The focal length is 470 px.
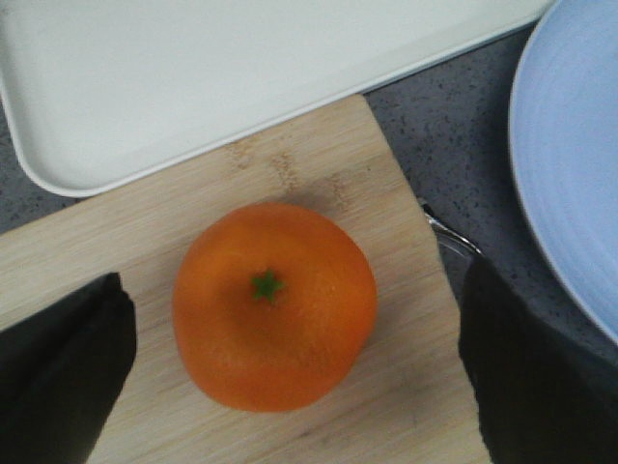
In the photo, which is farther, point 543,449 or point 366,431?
point 366,431

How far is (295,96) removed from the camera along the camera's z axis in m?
0.246

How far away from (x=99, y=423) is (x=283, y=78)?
0.198 m

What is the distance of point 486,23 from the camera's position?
256mm

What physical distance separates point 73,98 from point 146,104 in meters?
0.038

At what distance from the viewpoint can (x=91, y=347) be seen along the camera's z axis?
8.2 cm

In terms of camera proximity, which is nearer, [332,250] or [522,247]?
[332,250]

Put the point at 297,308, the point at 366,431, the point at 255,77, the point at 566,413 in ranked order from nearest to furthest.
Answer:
the point at 566,413 → the point at 297,308 → the point at 366,431 → the point at 255,77

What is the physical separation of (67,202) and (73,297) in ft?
0.549

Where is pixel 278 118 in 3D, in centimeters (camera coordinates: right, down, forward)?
(-1.5, -4.5, 23.4)

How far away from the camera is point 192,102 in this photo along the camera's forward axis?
248 mm

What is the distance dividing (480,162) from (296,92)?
10.1cm

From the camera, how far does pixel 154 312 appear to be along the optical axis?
208 mm

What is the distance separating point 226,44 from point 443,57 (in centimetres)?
11.5

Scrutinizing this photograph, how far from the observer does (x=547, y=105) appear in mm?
245

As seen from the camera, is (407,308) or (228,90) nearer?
(407,308)

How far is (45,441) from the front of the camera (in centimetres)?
7.1

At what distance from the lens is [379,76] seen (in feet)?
0.791

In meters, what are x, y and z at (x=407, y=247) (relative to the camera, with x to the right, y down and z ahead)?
(0.045, 0.017, 0.215)

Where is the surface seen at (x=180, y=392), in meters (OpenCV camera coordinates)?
(-0.054, 0.076, 0.199)

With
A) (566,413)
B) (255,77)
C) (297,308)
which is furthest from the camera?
(255,77)

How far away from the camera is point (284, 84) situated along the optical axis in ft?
0.821

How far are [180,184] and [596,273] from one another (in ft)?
0.648
